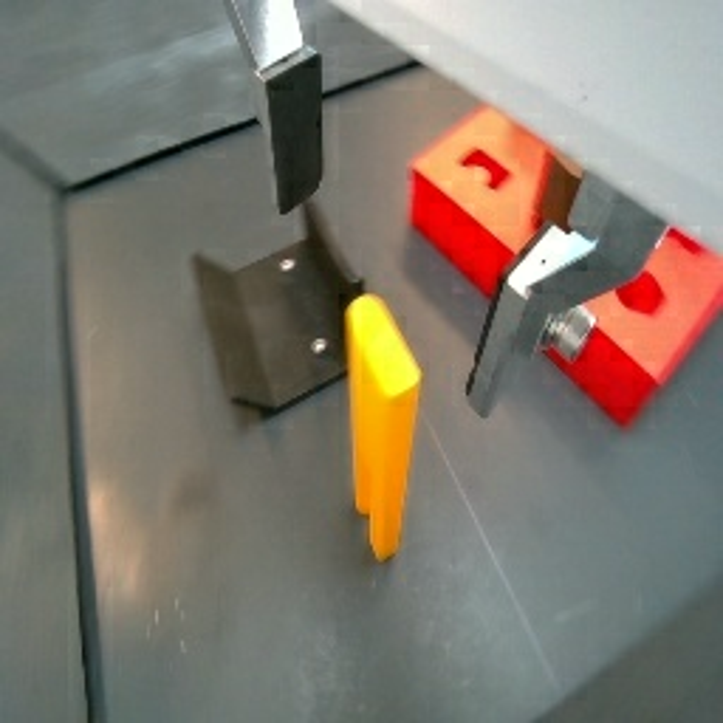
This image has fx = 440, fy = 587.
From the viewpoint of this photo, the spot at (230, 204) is 45 centimetres away.
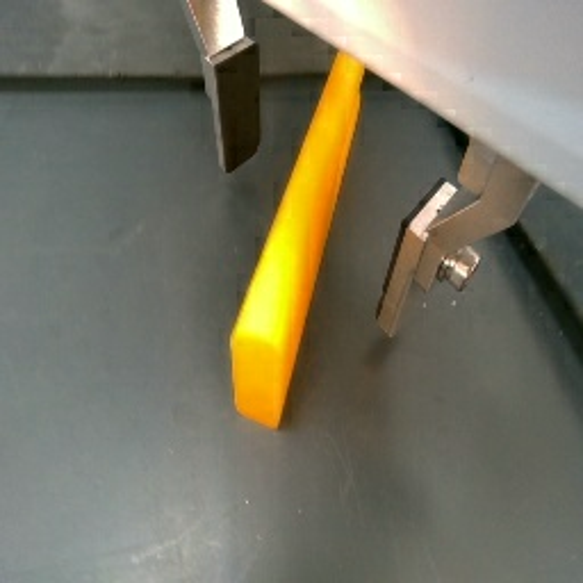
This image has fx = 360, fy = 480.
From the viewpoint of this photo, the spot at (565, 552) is 11 centimetres away.
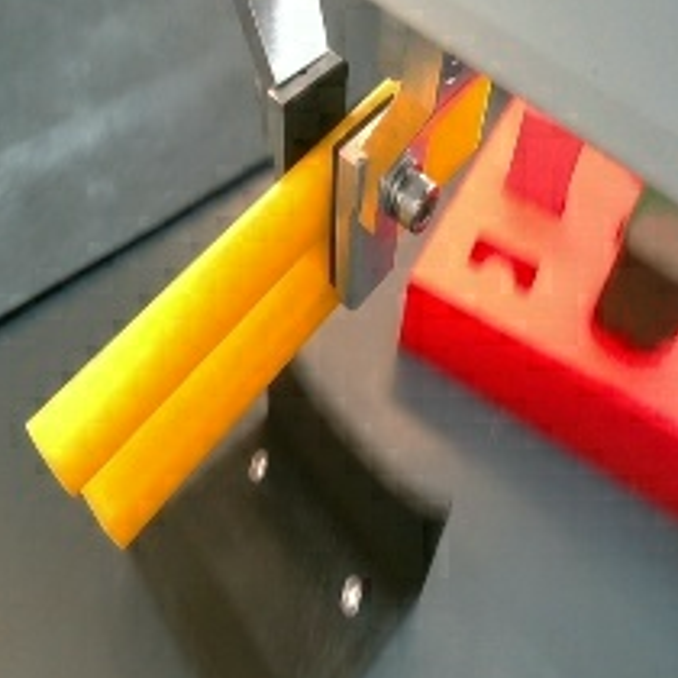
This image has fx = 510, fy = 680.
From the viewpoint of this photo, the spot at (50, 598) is 25 centimetres away.
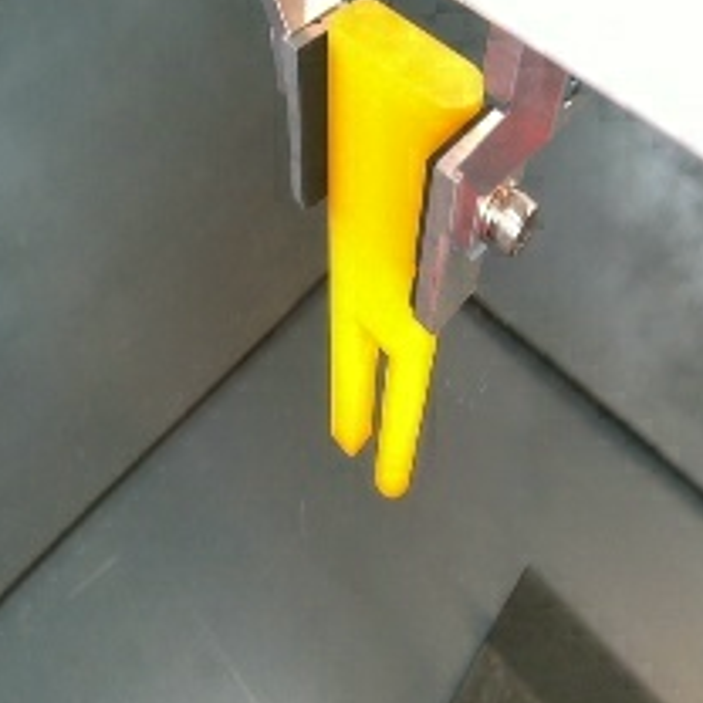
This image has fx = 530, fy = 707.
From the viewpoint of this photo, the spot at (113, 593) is 30 centimetres away.
